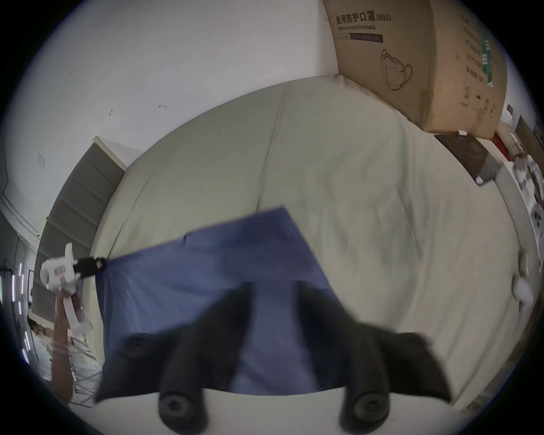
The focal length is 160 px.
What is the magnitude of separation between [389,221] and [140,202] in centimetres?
63.8

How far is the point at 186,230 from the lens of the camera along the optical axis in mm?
276

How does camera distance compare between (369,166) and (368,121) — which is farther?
(368,121)

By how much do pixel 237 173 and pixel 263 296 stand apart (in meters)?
0.23

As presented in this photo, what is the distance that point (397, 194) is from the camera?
18.9 centimetres

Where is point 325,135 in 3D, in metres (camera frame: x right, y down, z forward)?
(0.110, -0.171, 0.294)

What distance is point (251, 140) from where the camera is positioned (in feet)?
1.18

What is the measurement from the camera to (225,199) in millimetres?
282

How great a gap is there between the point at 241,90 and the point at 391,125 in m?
0.69

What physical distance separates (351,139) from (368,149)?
4.3 cm

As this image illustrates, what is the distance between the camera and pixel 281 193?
0.815ft

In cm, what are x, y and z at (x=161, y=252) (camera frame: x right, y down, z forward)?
(-22.0, 7.0, 26.8)

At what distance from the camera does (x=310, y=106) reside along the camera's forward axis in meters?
0.38

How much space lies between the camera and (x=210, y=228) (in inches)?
10.12

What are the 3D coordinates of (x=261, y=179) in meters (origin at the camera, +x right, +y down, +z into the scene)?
(-0.019, -0.069, 0.279)

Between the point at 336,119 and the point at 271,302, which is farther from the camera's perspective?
the point at 336,119

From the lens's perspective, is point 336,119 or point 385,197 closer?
point 385,197

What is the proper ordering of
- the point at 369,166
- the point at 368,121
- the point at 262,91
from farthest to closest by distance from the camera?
1. the point at 262,91
2. the point at 368,121
3. the point at 369,166

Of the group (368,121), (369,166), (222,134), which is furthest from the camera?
(222,134)

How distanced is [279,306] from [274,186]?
0.18 metres

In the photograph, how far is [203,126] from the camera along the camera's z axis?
0.54 metres

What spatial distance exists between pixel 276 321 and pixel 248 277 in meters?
0.07

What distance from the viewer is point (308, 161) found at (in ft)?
0.88
